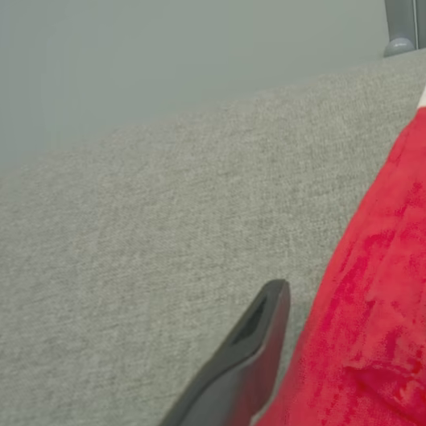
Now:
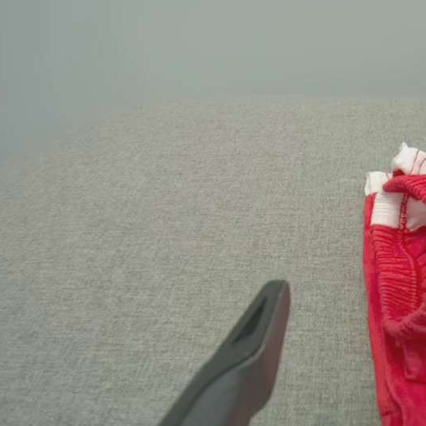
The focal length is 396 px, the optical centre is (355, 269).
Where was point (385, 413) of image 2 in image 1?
moved
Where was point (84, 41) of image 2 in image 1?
out of view
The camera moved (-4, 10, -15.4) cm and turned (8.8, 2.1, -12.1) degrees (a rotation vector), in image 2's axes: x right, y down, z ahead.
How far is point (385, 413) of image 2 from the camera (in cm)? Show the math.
In image 1: it moved, so can't triangulate
Estimated depth: about 14.0 cm
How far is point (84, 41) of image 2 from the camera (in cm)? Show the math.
In image 1: out of view, so can't triangulate
Estimated depth: about 63.3 cm
